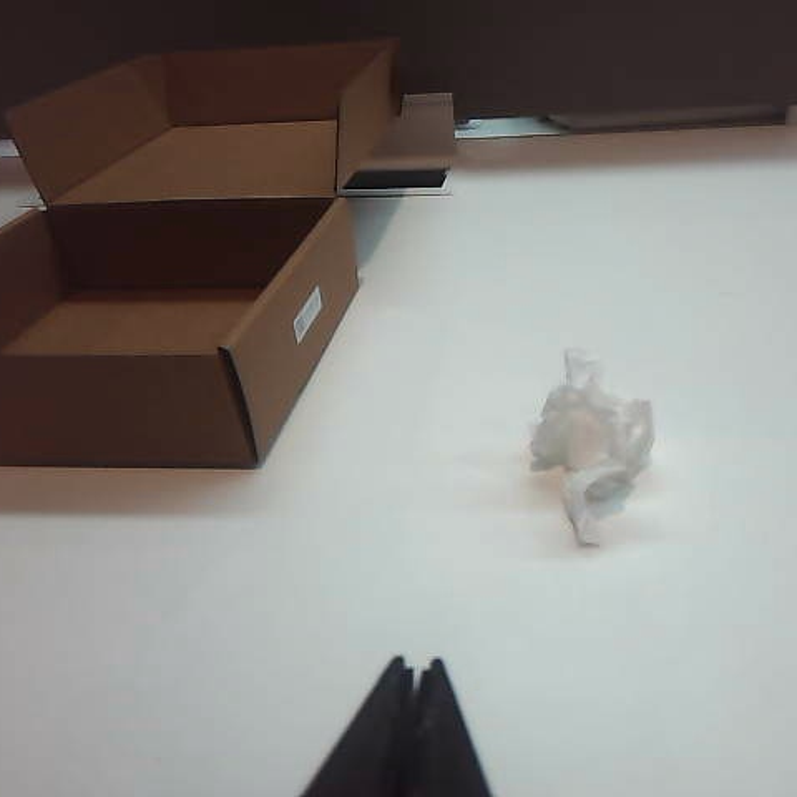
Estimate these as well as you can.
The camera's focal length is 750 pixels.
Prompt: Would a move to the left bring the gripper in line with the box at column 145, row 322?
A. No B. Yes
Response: B

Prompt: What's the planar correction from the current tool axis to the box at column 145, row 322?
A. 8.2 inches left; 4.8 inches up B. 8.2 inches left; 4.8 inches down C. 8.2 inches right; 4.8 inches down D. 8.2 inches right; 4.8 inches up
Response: B

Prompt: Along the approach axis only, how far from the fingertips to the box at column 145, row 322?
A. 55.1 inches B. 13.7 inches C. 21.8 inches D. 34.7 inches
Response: B

